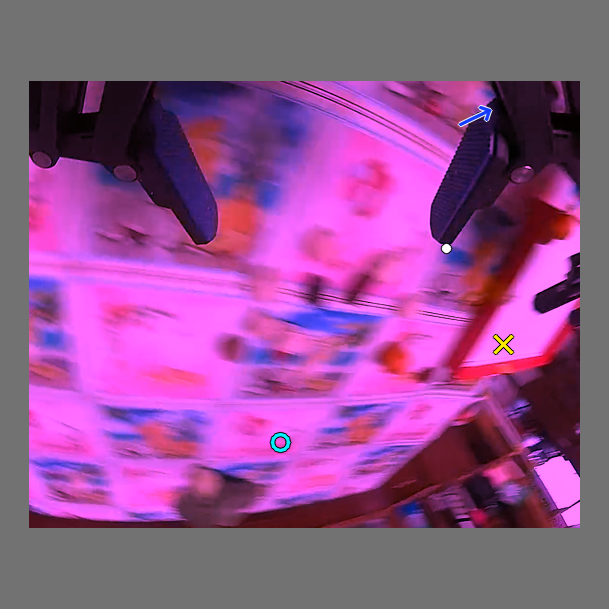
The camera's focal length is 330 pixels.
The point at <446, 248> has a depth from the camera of 11.2 inches.
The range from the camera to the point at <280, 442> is 16.8 inches.
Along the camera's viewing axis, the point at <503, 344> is 16.8 inches out.
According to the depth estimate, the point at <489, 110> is 2.4 inches from the camera.
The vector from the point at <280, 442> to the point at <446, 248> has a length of 13.1 inches.
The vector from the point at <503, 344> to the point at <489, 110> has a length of 18.2 inches.
